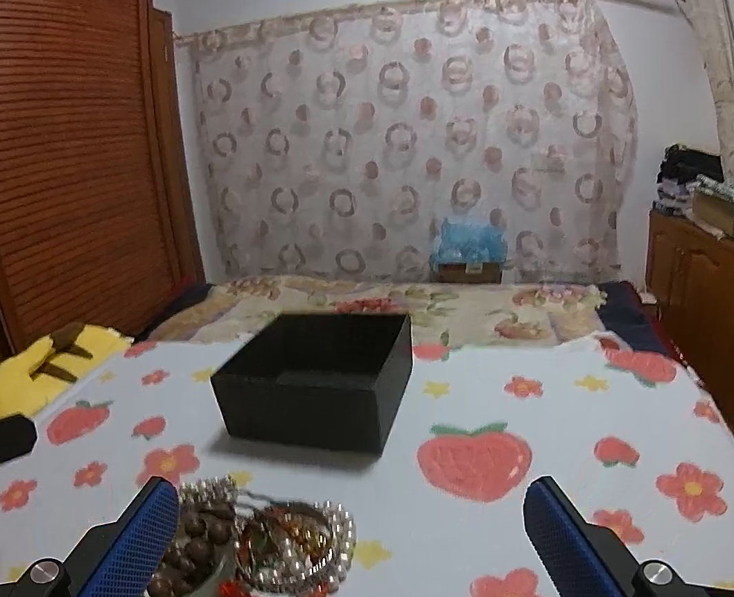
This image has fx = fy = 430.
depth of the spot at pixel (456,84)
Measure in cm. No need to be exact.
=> 191
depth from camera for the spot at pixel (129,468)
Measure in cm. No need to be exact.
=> 28
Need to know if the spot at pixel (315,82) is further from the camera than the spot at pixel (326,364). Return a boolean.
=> True
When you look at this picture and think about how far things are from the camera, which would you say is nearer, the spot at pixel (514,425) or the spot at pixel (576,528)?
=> spot at pixel (576,528)
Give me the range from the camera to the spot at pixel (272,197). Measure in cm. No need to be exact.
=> 227
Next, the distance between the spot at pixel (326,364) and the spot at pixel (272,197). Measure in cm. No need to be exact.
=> 203
